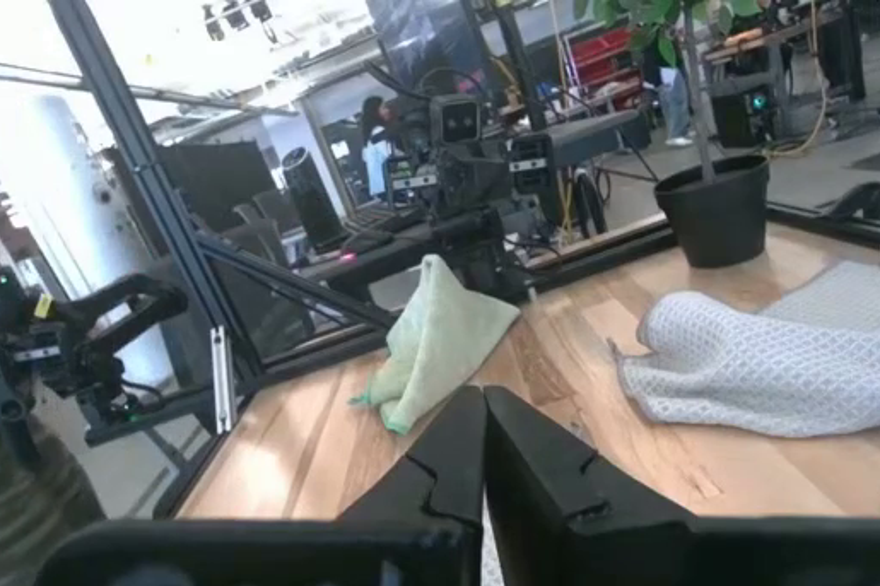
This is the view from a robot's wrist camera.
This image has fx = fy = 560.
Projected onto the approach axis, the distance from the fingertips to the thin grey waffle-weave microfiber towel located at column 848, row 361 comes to 21.1 cm.
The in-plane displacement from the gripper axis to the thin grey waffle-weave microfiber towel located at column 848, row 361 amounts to 24.6 cm to the right and 9.2 cm down.
